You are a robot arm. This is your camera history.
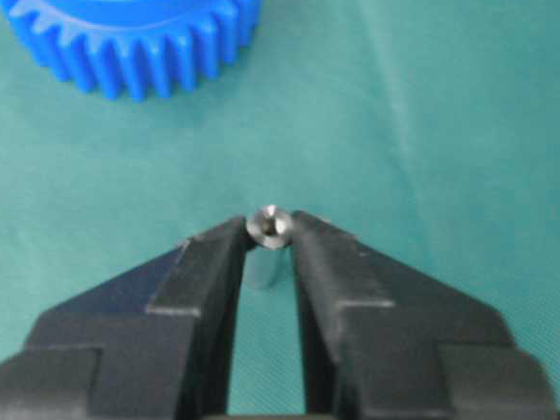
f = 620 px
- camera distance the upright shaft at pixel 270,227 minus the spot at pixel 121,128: -64 millimeters.
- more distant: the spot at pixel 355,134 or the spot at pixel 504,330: The spot at pixel 355,134.
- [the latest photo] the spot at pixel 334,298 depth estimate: 96 millimeters.
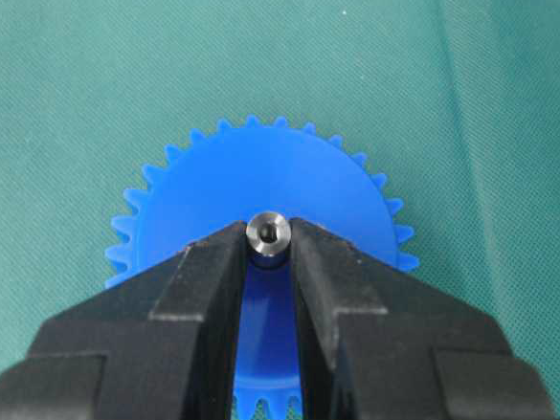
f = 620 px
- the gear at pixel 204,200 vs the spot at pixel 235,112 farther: The spot at pixel 235,112.
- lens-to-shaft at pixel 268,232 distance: 155 millimeters.
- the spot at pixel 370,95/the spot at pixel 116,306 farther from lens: The spot at pixel 370,95.
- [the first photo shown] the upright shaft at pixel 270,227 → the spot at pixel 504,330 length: 64 millimeters.
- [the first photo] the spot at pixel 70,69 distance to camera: 203 millimeters.
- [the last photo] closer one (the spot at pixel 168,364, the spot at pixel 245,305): The spot at pixel 168,364.
